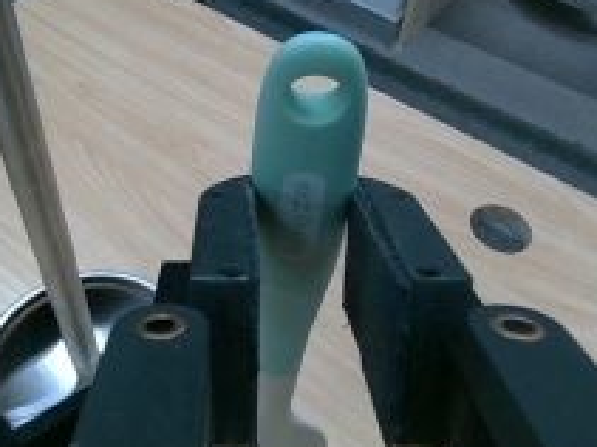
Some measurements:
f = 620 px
Input: Find the depth of the teal-handled utensil at column 306, row 117. Give it in meters.
Output: 0.094
Input: How far off is the small dark round plug at column 499, row 227 from whoever took this picture, in meters?
Output: 0.510
Input: Please report the distance between the lens and pixel column 454, row 106. Give it in meters.
Output: 1.576
Input: Find out if pixel column 306, row 52 is farther than 0.19 m from the camera
Output: no
